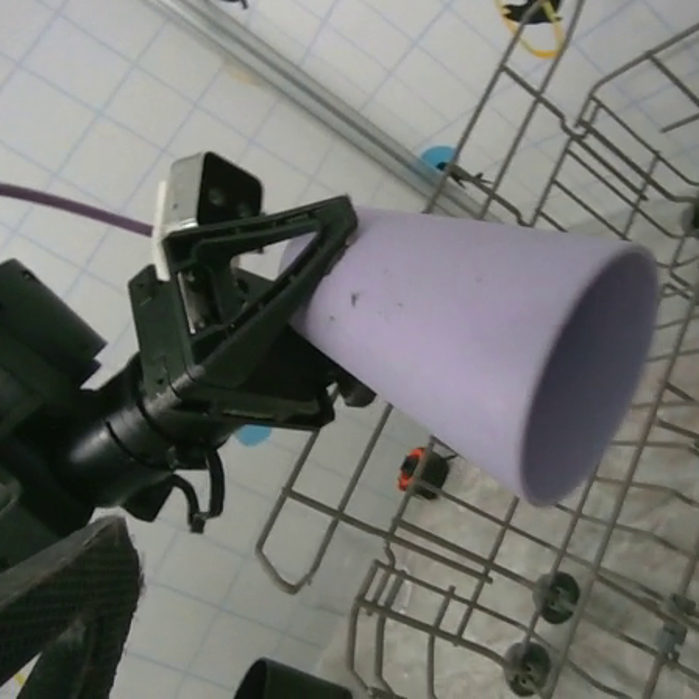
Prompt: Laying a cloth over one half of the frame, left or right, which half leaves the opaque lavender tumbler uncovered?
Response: left

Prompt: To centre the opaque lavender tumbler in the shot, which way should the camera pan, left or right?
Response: right

